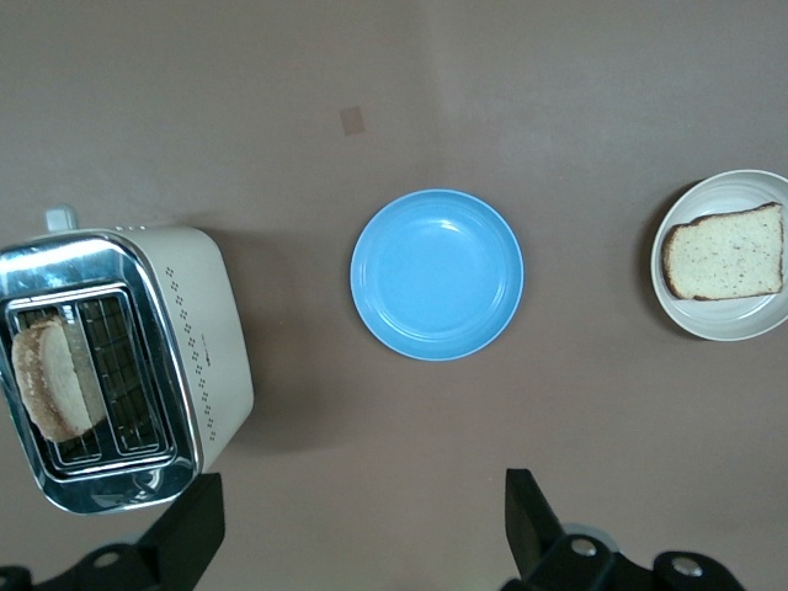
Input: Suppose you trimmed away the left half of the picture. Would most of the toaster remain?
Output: no
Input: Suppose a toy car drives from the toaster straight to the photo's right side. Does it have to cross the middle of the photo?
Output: yes
